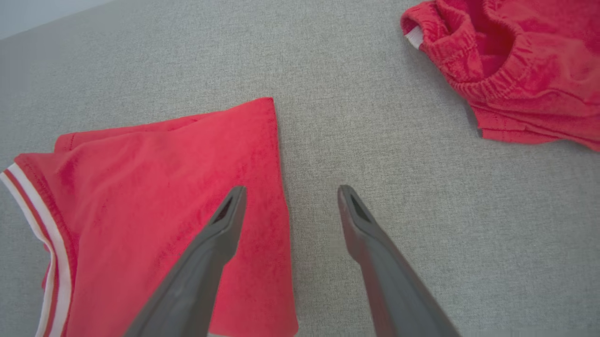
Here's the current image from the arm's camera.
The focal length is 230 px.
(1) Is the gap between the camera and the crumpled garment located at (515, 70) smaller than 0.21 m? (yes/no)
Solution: yes
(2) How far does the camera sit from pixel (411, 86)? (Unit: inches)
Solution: ~7.3 in
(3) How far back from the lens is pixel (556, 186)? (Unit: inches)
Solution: ~6.0 in
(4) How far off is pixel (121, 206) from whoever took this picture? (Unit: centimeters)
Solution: ~20.2 cm
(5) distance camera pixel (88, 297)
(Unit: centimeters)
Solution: ~18.2 cm
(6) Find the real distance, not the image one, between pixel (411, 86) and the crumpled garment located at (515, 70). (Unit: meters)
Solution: ~0.066 m
